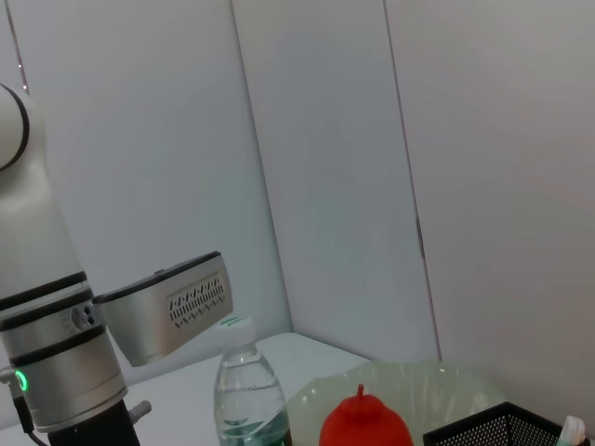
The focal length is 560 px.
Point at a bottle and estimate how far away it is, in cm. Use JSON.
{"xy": [251, 413], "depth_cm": 45.0}
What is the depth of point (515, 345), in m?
0.574
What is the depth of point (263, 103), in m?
0.934
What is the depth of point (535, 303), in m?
0.540
